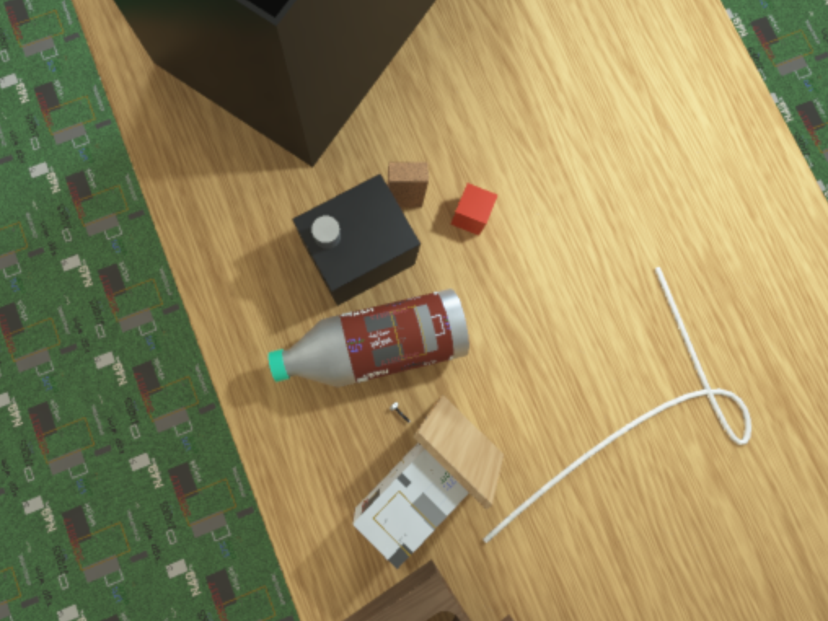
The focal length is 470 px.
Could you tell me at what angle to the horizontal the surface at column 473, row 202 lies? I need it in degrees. around 0 degrees
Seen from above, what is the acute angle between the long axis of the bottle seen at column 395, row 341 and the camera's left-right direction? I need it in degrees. around 14 degrees
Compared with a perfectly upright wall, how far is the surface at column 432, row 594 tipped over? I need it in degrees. around 90 degrees
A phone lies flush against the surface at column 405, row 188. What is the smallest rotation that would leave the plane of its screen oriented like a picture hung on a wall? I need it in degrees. around 2 degrees
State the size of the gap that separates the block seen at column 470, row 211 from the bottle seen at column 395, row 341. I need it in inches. around 3 in
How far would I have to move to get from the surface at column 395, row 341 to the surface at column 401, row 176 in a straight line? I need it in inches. around 6 in
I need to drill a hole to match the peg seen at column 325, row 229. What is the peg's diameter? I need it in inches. around 1 in
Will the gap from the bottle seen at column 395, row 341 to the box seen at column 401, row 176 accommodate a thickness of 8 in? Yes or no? no
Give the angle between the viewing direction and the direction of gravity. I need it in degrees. around 12 degrees
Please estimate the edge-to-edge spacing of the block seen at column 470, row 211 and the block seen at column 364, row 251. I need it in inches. around 2 in
